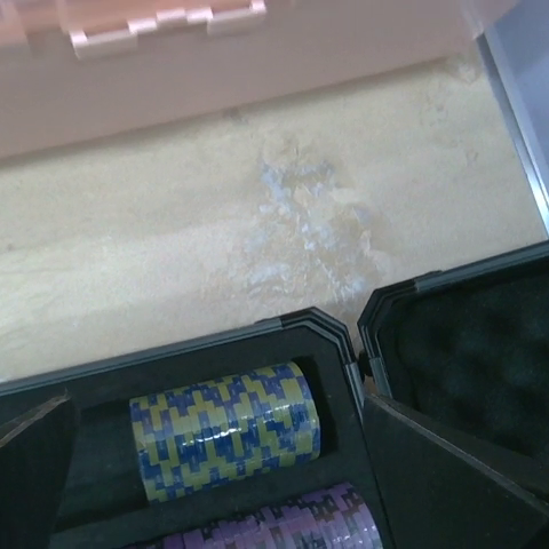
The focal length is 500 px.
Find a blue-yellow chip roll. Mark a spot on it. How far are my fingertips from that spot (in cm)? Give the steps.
Where the fingertips would meet: at (220, 403), depth ≈ 14.6 cm
Blue-yellow chip roll: at (224, 429), depth ≈ 17.7 cm
Forward = object depth - fingertip depth = 17.7 - 14.6 = 3.1 cm
Right of the fingertips ≈ 0.1 cm
Down from the fingertips ≈ 1.7 cm
Distance = √(forward² + right² + down²) = √(3.1² + 0.1² + 1.7²) = 3.5 cm
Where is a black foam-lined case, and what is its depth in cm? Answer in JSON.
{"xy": [514, 423], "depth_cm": 18.8}
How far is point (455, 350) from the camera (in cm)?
19.9
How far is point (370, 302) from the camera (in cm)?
20.3
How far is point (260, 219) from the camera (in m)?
0.269
